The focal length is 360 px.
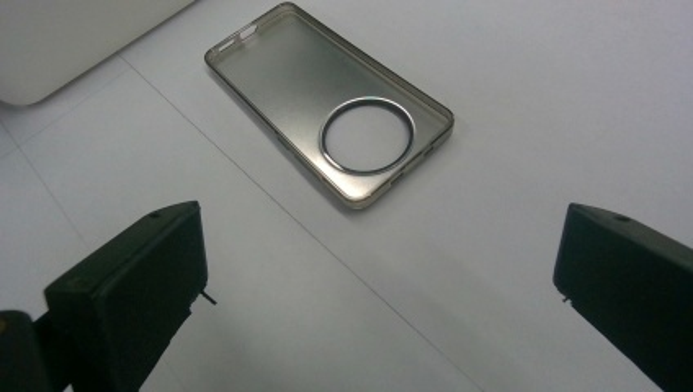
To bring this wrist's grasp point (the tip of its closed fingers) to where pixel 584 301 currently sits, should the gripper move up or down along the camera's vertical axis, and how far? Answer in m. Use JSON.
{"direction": "down", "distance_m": 0.018}

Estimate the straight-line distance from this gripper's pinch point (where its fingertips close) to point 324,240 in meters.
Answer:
0.08

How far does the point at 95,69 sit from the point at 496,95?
0.29m

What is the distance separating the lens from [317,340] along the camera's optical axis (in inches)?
6.55

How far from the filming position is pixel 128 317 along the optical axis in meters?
0.06

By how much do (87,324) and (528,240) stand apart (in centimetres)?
17.8

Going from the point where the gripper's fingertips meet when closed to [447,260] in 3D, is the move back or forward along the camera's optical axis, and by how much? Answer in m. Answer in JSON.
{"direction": "forward", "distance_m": 0.063}

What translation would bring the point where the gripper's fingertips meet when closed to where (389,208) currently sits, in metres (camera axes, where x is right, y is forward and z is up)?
(0.015, 0.079, 0.000)

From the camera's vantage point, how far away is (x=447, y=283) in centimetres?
17.1

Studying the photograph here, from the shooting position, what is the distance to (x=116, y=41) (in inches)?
10.32

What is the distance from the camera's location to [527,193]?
18.6 centimetres

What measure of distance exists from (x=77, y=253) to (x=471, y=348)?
0.21 meters

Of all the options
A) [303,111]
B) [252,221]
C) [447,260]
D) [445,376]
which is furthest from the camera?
[303,111]

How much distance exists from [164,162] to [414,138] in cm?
15.5

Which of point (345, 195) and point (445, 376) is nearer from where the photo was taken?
point (445, 376)

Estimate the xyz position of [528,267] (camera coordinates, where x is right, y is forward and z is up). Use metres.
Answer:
(0.088, 0.170, -0.034)

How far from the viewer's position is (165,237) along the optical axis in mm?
73

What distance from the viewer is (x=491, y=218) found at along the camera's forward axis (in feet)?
0.60

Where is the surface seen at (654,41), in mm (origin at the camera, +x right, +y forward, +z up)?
(193, 221, 96)

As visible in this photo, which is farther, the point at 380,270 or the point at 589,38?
the point at 589,38

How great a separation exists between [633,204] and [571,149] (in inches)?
1.59

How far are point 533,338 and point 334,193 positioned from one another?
118mm

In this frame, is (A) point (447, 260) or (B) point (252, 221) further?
(B) point (252, 221)

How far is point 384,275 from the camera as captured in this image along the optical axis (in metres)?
0.18

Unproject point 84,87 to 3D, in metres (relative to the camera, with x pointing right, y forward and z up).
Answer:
(-0.192, 0.259, 0.080)

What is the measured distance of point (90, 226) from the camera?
8.17 inches

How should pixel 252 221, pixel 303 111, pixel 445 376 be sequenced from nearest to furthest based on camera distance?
pixel 445 376 < pixel 252 221 < pixel 303 111
